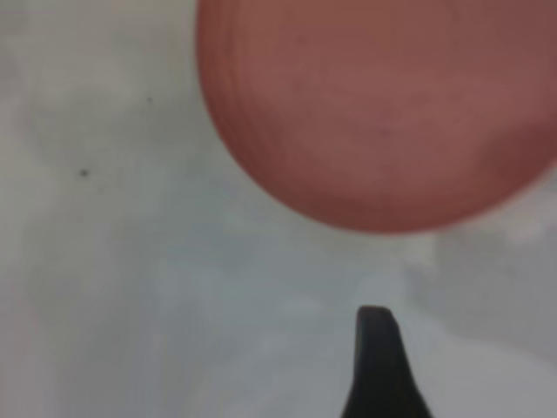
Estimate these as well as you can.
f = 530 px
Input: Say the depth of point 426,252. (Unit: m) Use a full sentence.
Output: From the lens, point 426,252 is about 0.277 meters away.
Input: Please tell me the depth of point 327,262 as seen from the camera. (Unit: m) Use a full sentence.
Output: Point 327,262 is at a depth of 0.294 meters.
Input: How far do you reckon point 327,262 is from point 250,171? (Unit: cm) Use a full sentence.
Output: The vector from point 327,262 to point 250,171 has a length of 6.8 centimeters.
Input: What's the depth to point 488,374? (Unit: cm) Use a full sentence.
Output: The estimated depth of point 488,374 from the camera is 26.7 centimeters.
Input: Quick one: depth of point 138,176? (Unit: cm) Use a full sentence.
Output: Point 138,176 sits 33.3 centimeters from the camera.
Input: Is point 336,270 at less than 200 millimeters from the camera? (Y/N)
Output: N.
